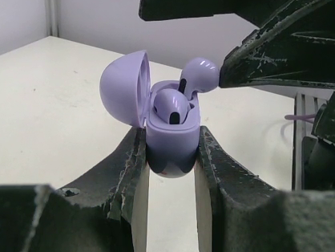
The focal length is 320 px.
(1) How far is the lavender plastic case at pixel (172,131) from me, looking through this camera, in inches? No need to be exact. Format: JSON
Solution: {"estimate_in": 4}
